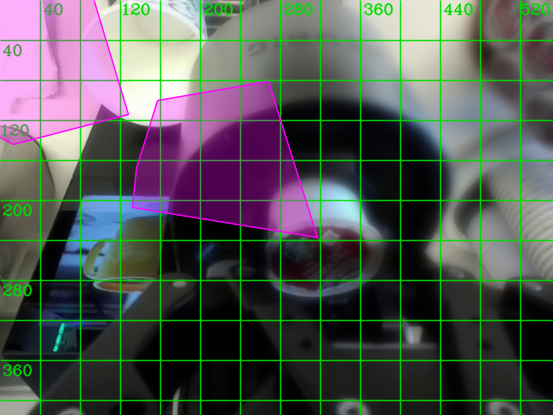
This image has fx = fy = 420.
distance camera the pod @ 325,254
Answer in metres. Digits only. 0.152
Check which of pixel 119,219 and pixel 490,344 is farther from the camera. pixel 119,219
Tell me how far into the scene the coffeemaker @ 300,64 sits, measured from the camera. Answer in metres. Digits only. 0.162
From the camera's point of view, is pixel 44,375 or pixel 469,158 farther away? pixel 469,158
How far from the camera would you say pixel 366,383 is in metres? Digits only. 0.086
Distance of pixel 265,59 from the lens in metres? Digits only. 0.169
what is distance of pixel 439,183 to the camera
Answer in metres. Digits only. 0.179
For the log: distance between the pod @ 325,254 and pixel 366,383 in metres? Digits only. 0.069
